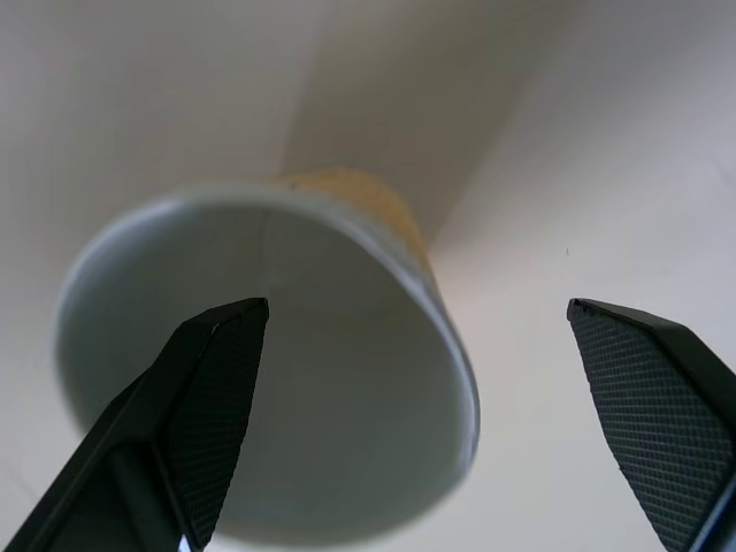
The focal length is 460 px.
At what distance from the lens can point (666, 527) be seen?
0.232 feet

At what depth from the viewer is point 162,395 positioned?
0.203 feet

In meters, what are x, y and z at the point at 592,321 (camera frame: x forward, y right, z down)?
(0.093, 0.046, 0.009)

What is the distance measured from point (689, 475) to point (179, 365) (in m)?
0.077

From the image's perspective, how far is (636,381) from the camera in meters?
0.077

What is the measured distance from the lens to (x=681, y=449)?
0.219 feet

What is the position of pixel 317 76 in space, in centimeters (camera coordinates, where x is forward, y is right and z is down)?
(17.3, -1.9, -7.7)

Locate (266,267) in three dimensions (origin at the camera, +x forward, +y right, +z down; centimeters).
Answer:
(14.8, -3.3, -0.3)

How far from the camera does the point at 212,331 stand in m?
0.073

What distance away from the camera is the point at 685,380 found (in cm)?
6.5

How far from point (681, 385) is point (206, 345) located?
0.072 metres

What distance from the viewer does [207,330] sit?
0.240 ft

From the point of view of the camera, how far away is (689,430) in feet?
0.213

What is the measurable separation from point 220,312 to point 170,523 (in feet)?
0.115

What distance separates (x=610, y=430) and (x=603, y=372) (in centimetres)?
1.1

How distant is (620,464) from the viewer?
8.4 centimetres

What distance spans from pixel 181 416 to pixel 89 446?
0.012 meters
